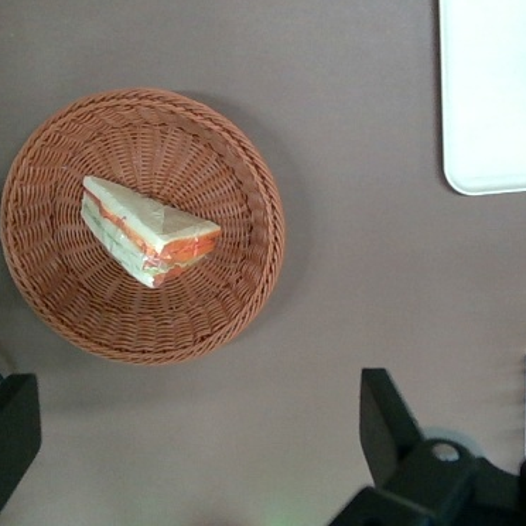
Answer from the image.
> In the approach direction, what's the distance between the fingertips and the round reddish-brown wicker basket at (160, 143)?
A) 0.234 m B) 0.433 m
B)
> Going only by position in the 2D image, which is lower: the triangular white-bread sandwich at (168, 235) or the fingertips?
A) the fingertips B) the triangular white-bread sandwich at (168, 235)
A)
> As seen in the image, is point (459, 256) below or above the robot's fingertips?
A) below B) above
B)
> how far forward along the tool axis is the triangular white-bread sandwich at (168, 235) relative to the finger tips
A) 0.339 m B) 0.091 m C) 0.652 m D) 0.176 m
A)
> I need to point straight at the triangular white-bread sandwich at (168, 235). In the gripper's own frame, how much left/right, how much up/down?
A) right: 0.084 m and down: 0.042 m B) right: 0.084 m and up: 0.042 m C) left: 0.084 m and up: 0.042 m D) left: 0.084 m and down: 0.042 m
D)
